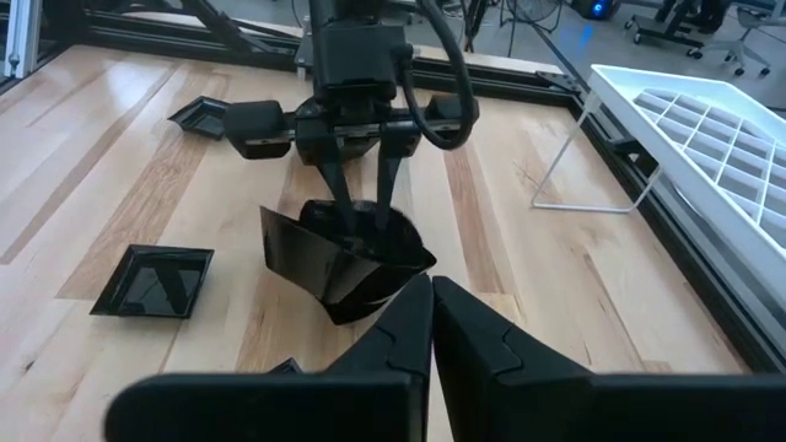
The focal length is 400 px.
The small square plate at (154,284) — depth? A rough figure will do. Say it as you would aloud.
two hundred eighty-nine millimetres
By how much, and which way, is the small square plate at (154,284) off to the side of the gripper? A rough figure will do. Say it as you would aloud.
left one hundred eighty-eight millimetres
